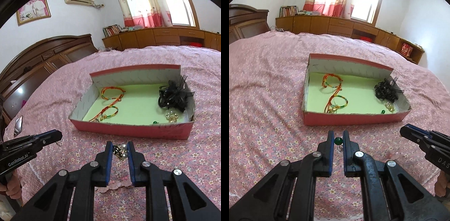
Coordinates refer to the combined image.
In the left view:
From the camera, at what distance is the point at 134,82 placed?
296 millimetres

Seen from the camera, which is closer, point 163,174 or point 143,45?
point 163,174

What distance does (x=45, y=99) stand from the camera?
0.539 m

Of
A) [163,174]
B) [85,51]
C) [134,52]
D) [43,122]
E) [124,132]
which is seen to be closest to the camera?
[163,174]

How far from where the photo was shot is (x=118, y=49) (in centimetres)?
206.0

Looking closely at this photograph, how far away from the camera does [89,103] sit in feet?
1.071

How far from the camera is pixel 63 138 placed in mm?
270

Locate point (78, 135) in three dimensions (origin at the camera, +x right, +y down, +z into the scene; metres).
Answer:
(-0.086, 0.064, 0.262)

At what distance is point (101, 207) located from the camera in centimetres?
11.0

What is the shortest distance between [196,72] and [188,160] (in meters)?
0.344

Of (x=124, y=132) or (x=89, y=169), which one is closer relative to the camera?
(x=89, y=169)

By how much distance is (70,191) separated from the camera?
56 millimetres

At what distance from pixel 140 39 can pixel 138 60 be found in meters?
1.776

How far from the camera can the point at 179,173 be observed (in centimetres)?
5.5

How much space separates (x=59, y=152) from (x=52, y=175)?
6.6 centimetres

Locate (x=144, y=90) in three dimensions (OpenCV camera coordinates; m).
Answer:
(0.096, -0.058, 0.282)

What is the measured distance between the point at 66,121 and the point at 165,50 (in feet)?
3.164
